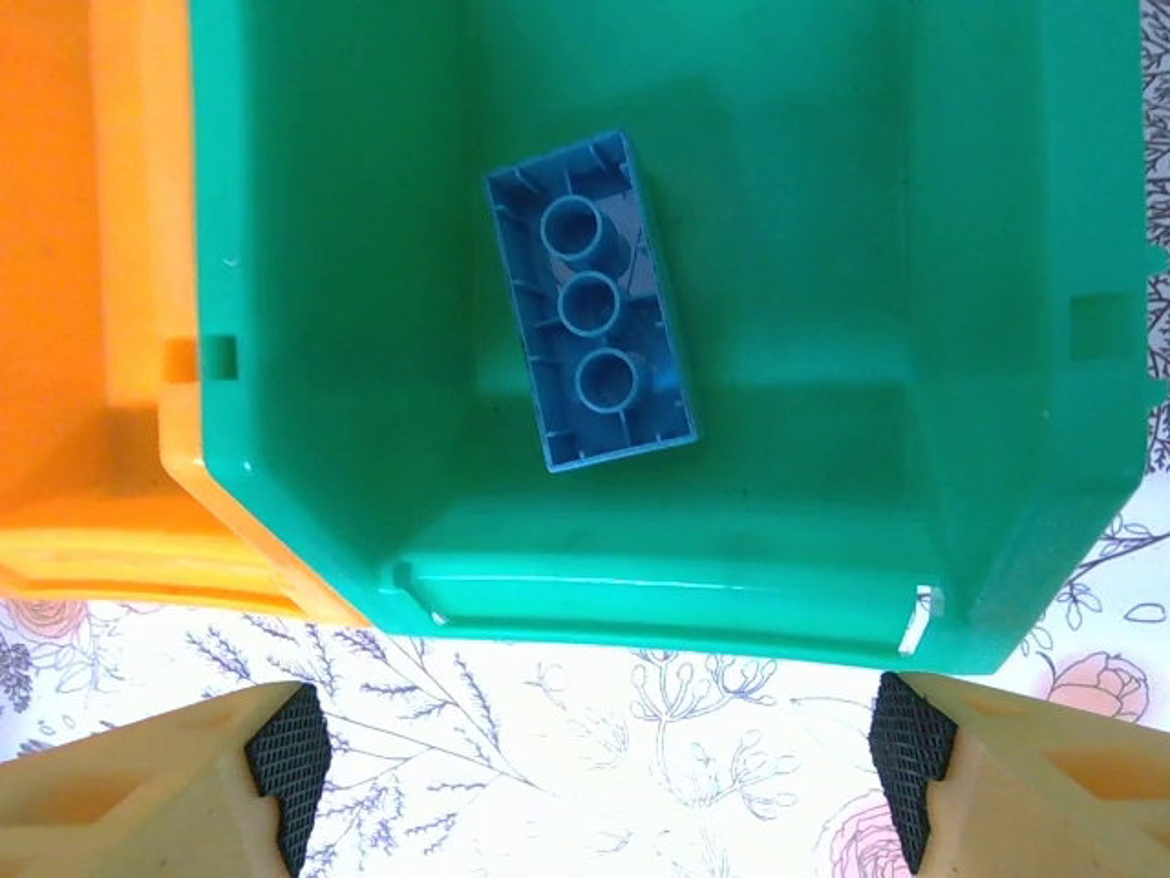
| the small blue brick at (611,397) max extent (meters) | 0.06 |
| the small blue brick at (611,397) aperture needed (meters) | 0.03 |
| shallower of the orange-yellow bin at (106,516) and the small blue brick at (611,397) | small blue brick |
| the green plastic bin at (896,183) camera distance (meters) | 0.15 |
